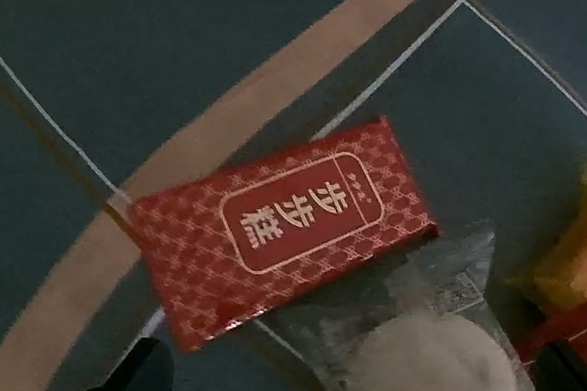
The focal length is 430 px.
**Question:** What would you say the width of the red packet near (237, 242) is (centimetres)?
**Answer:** 5.4 centimetres

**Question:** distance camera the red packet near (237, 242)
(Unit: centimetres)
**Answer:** 15.5 centimetres

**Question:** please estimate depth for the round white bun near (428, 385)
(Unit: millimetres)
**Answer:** 118 millimetres

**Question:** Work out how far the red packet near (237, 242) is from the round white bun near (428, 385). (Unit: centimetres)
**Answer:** 8.4 centimetres

